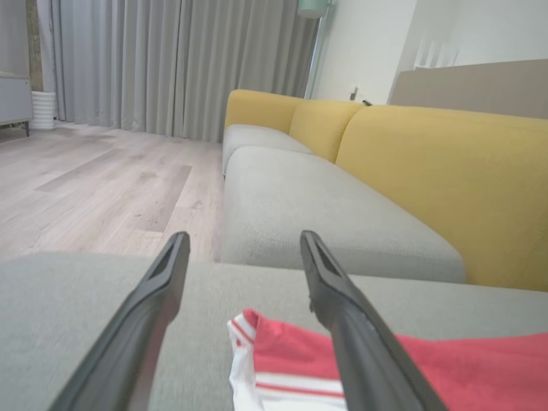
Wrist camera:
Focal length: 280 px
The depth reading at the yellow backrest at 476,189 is 0.78 m.
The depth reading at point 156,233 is 1.15 m.
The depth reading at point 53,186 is 1.36 m.
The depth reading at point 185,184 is 1.80 m.
